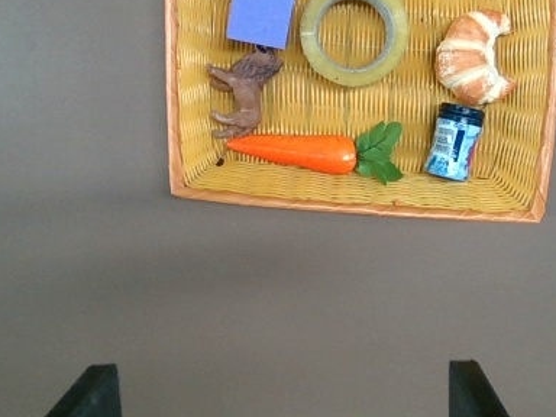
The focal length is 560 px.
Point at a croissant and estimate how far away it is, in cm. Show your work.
Location: (466, 64)
Edges: (470, 12), (477, 105)
Span in pixels = √((477 - 470)² + (105 - 12)²) = 93 px
True span ≈ 9.6 cm
Distance = focal length · true span / span in pixels = 560 · 9.6 / 93 = 57.8 cm
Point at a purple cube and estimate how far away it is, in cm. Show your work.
Location: (264, 5)
Edges: (230, 6), (289, 18)
Span in pixels = √((289 - 230)² + (18 - 6)²) = 60 px
True span ≈ 6.0 cm
Distance = focal length · true span / span in pixels = 560 · 6.0 / 60 = 56.0 cm
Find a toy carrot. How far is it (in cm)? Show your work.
Location: (322, 154)
Edges: (239, 152), (390, 152)
Span in pixels = 390 - 239 = 151 px
True span ≈ 16.6 cm
Distance = focal length · true span / span in pixels = 560 · 16.6 / 151 = 61.6 cm
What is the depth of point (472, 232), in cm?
65.0
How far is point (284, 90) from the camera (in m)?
0.63
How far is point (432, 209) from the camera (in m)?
0.59
